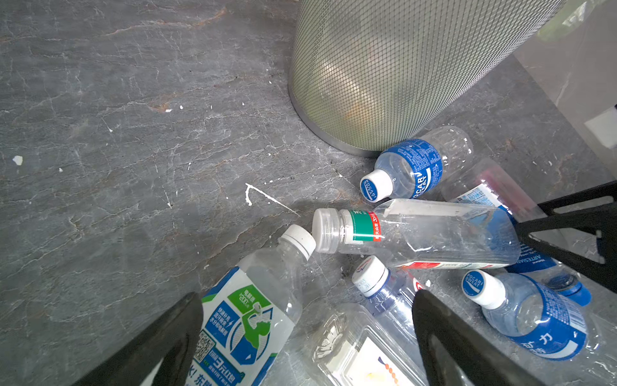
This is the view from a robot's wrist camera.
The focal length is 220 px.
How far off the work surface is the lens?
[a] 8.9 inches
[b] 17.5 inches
[a]
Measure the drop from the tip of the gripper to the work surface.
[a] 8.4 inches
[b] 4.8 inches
[b]
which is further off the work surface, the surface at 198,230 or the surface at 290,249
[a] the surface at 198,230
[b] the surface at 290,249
[b]
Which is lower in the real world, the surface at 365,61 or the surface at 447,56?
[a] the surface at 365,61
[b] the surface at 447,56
[a]
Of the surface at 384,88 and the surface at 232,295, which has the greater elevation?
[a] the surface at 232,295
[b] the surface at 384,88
[b]
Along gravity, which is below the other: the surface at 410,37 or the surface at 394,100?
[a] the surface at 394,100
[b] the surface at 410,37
[a]
